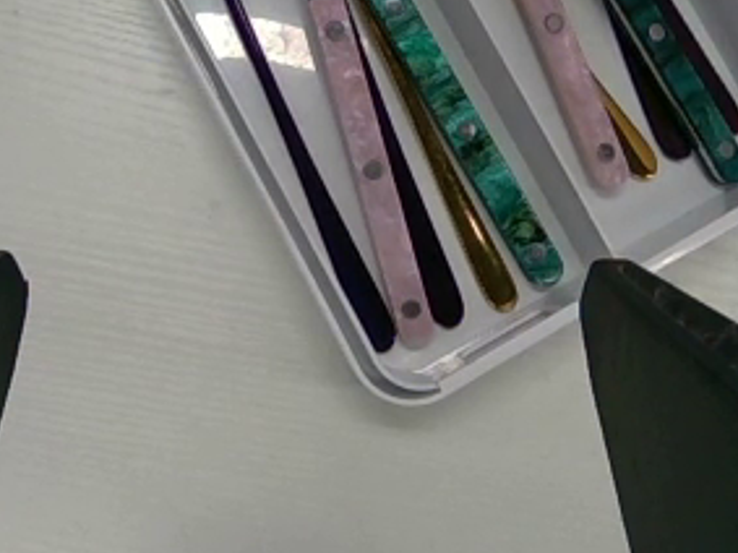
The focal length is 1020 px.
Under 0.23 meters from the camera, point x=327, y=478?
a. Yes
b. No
b
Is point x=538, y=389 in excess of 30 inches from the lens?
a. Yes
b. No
b
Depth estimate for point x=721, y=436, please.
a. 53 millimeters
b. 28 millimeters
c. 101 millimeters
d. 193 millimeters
c
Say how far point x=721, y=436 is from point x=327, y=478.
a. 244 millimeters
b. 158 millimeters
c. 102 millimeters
a
